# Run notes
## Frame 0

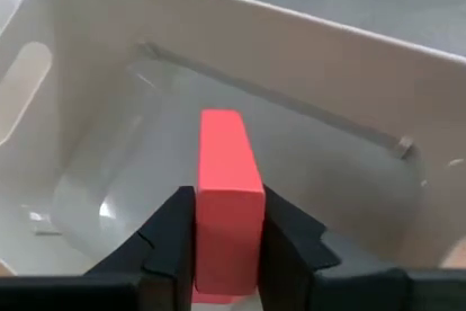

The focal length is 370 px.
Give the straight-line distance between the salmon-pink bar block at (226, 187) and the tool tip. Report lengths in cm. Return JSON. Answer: {"result_cm": 2.8}
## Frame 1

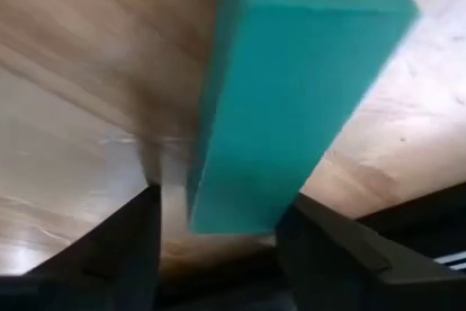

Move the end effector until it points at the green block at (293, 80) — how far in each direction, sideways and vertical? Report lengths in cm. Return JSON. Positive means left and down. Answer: {"left_cm": -0.7, "down_cm": -4.4}
